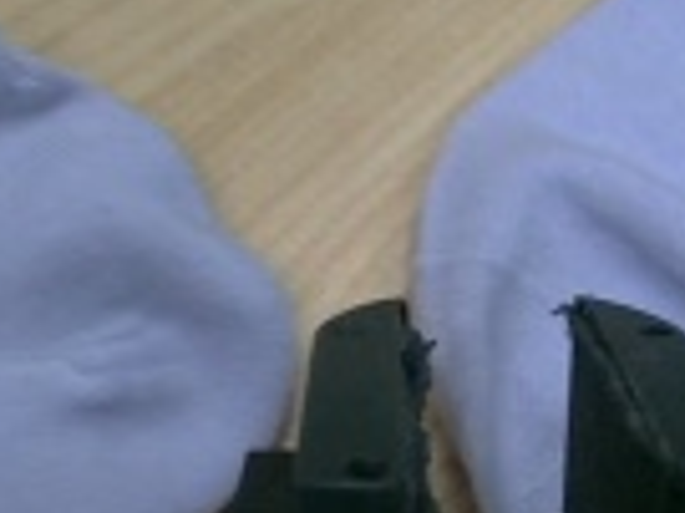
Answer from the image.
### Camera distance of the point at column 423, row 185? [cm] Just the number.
14.3

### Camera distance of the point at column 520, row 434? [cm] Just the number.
10.9

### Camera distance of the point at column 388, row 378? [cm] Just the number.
8.9

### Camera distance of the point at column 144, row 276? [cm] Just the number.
12.9

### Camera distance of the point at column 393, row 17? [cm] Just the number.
15.4

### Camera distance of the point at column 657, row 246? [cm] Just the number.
12.6

